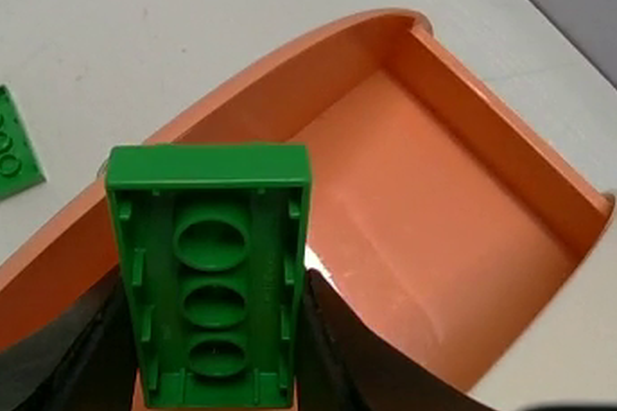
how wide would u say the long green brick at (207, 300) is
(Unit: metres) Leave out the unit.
0.031
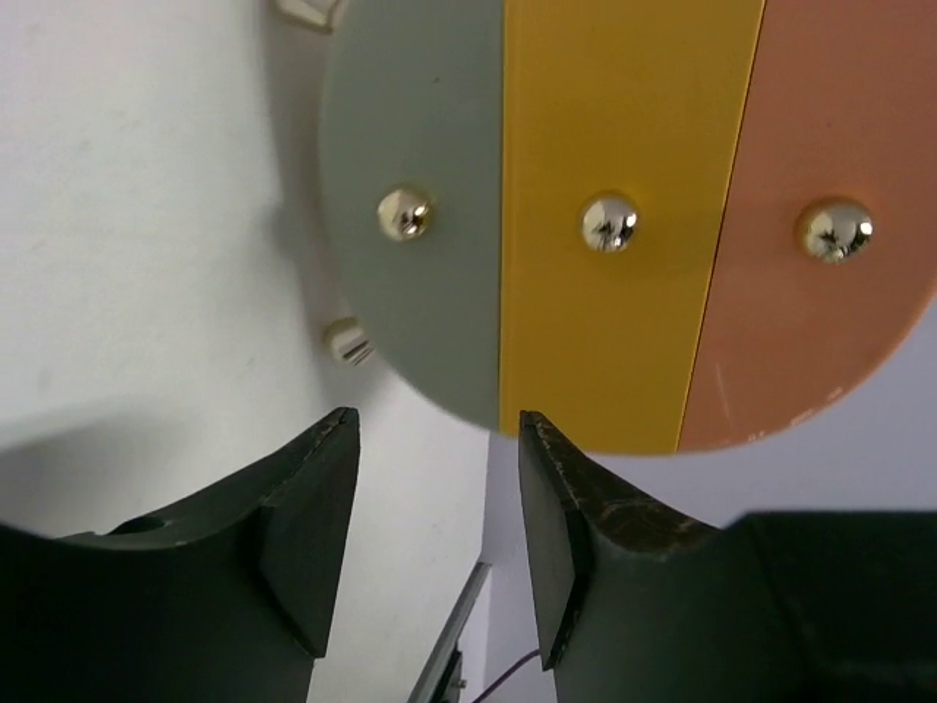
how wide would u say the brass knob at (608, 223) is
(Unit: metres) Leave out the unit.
0.017
